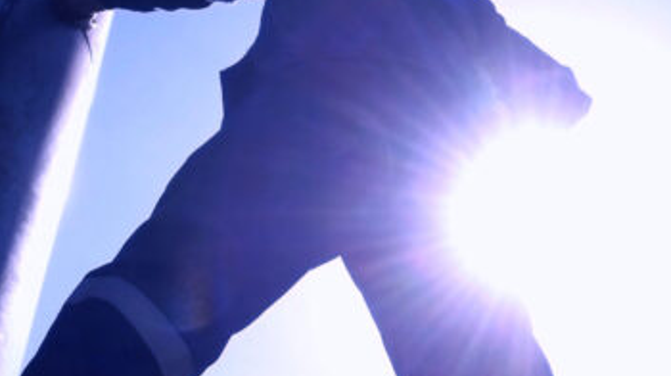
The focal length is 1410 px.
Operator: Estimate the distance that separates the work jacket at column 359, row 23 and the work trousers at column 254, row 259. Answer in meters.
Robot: 0.54
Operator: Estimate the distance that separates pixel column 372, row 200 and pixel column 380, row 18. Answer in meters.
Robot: 0.38
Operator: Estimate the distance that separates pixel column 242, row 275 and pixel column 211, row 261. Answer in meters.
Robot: 0.05
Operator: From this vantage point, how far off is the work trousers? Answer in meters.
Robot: 2.06
